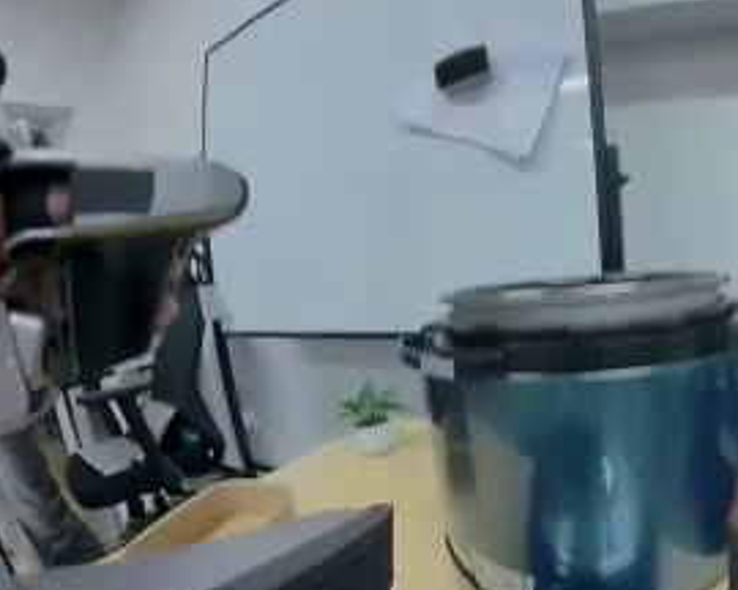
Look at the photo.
Seen from the camera, which is farther off, the surface at x=414, y=350 or the surface at x=550, y=348? surface at x=414, y=350
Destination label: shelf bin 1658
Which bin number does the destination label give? Bin 1658
am i right that the surface at x=676, y=34 is further from camera than the cooker @ x=597, y=438
(yes/no) Yes.
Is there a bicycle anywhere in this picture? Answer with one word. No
Distance from the cooker @ x=597, y=438 to the surface at x=241, y=361 in centimetres? Number only. 184.1
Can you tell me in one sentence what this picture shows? A shiny blue pot-like cooker and a small potted plant stand on a pale yellow table, with a whiteboard behind them and part of a person and a chair off to the left.
In three-dimensional space, how far apart are the surface at x=414, y=350 and the surface at x=632, y=465 in centimetres? Number only. 13.9
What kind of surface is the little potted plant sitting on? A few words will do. A light yellow tabletop
